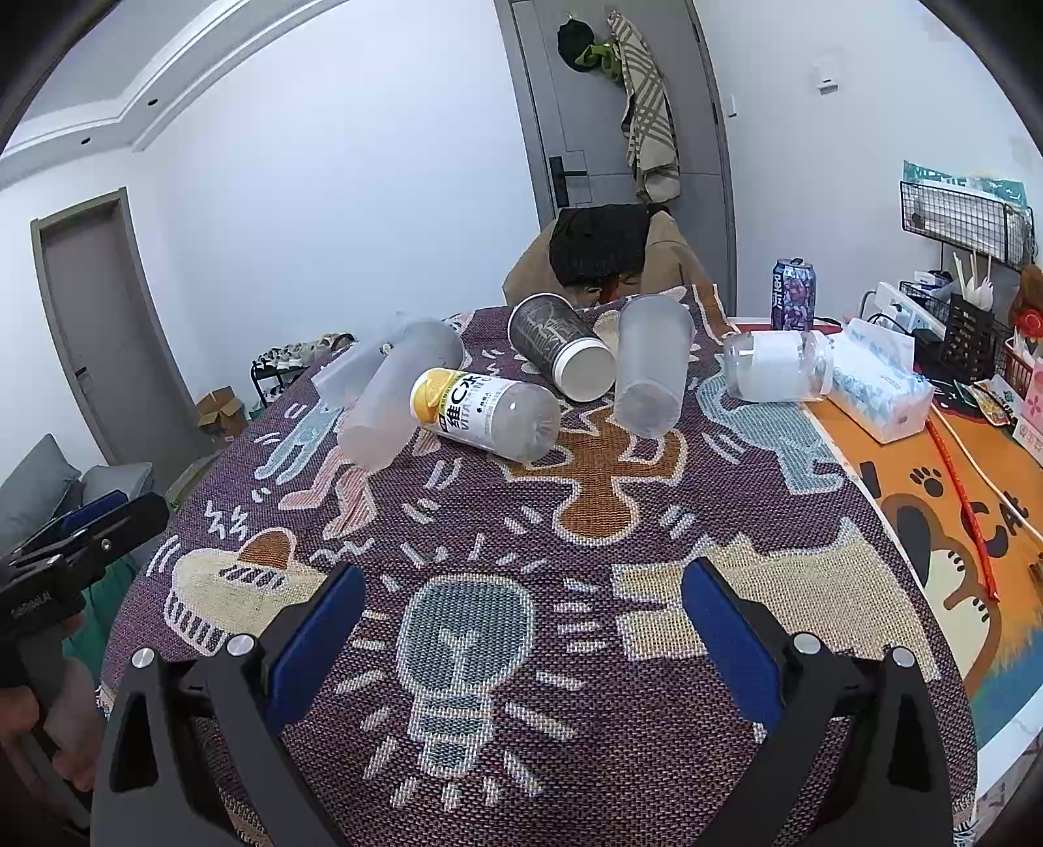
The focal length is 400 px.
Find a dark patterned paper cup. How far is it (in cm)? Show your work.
Position in the image: (548, 333)
Opposite edges: (539, 370), (586, 323)
Span in the image = sqrt((586 - 539)**2 + (370 - 323)**2) = 66 px
Physical span ~ 6.7 cm
Distance from the camera = focal length * physical span / span in the image = 400 * 6.7 / 66 = 40.6 cm
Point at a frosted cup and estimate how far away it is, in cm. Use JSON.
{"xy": [657, 330], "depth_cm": 35.6}
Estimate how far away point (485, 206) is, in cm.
153.7
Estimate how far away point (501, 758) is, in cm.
14.4
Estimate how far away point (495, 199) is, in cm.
151.5
